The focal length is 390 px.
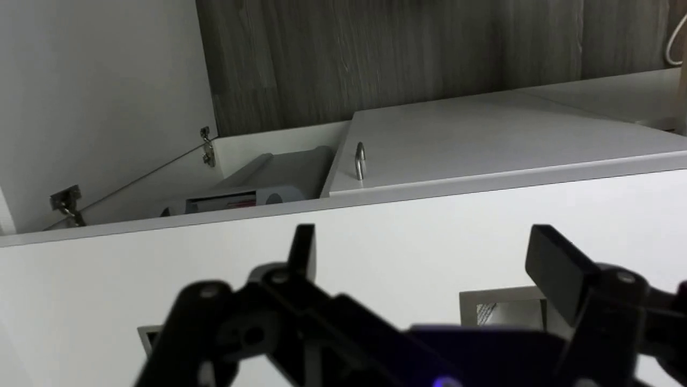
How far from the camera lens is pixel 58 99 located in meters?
0.60

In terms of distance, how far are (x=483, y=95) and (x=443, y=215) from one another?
2.823 feet

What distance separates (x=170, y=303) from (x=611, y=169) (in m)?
0.54

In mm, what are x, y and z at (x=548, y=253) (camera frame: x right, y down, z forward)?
(73, 21, 143)

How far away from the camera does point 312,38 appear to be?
123.7cm

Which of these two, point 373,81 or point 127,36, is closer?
point 127,36

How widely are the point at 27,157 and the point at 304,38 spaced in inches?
34.60

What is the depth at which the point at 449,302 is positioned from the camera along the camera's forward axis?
0.47 meters

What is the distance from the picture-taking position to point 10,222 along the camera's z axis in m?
0.52

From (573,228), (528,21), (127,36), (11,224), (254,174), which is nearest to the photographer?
(573,228)

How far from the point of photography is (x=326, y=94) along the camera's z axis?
1286 millimetres

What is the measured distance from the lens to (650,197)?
41.9cm

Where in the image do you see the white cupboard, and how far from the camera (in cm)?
[241, 146], 122.6 cm

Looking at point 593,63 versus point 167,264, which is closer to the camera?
point 167,264

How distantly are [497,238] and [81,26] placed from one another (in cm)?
73.5

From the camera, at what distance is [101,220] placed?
681 mm

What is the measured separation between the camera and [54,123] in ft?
1.95

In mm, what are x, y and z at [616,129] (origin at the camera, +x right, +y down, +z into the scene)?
(414, -100, 603)
